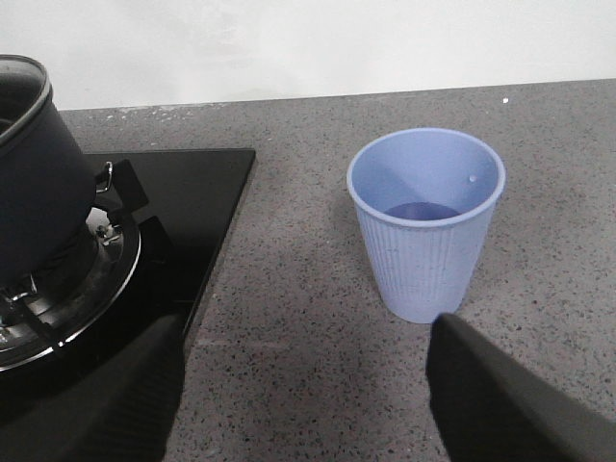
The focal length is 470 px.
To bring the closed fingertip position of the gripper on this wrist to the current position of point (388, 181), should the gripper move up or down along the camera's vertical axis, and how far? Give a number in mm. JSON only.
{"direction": "up", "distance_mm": 56}

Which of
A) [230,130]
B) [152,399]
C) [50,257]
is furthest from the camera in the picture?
[230,130]

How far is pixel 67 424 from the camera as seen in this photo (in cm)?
6.8

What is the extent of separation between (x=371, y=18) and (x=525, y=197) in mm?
230

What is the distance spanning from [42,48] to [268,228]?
35.8 centimetres

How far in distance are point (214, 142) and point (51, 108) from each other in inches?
7.88

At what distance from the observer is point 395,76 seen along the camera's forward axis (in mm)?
511

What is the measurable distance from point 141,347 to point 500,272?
0.290m

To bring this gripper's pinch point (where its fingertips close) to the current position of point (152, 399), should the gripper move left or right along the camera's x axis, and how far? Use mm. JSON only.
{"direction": "left", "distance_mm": 32}

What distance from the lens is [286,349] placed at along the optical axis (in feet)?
1.023

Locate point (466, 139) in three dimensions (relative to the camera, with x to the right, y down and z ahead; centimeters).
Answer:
(9.1, -4.6, 26.9)

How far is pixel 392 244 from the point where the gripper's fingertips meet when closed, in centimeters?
13.9

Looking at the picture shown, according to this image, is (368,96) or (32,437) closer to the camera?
(32,437)

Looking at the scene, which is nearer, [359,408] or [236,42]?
[359,408]

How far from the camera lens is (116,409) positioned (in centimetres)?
7.5

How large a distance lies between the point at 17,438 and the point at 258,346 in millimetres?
259

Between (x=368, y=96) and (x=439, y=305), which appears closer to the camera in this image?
(x=439, y=305)

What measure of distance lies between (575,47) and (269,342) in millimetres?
409

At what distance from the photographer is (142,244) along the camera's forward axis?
15.56 inches

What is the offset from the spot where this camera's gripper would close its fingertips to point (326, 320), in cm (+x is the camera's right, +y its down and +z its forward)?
(1.2, 3.6, 20.7)

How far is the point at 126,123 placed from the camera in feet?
1.785

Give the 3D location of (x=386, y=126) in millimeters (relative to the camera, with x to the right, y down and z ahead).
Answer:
(81, -93, 473)

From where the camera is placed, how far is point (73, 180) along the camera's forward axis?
32.1 centimetres

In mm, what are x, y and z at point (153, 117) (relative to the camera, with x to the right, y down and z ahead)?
(-174, -117, 548)

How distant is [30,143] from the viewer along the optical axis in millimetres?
281

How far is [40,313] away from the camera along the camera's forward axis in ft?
1.115

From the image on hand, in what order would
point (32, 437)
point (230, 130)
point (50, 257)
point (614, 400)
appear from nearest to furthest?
point (32, 437)
point (614, 400)
point (50, 257)
point (230, 130)
